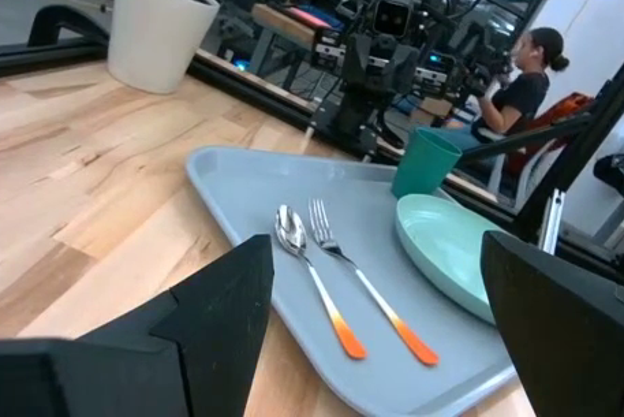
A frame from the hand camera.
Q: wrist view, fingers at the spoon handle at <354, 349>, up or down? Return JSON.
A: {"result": "down"}
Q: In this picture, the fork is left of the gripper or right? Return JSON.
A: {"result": "left"}
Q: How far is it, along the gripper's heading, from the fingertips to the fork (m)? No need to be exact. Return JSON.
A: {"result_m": 0.35}
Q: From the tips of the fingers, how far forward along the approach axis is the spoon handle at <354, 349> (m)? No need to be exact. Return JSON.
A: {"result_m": 0.18}
